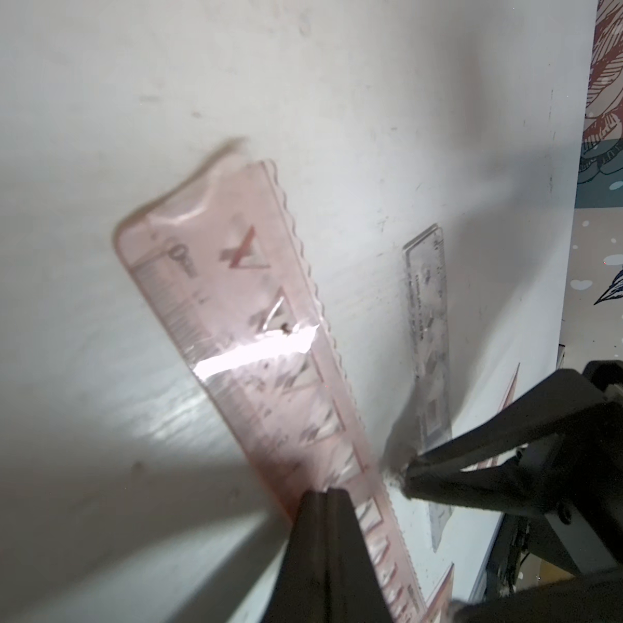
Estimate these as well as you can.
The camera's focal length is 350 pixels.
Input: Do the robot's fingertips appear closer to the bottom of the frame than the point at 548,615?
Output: No.
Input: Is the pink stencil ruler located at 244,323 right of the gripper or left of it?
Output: Left.
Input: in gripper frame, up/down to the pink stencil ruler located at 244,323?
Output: 5.1cm up.
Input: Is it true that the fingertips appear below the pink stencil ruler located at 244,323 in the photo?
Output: Yes.
